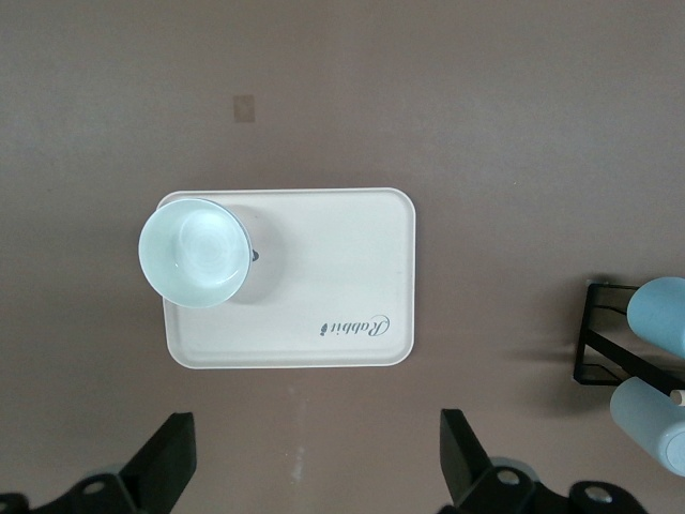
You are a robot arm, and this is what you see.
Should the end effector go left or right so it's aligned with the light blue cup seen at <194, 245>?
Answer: left
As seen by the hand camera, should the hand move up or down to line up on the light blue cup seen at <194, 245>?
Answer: up
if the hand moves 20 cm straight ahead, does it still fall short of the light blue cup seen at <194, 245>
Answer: yep
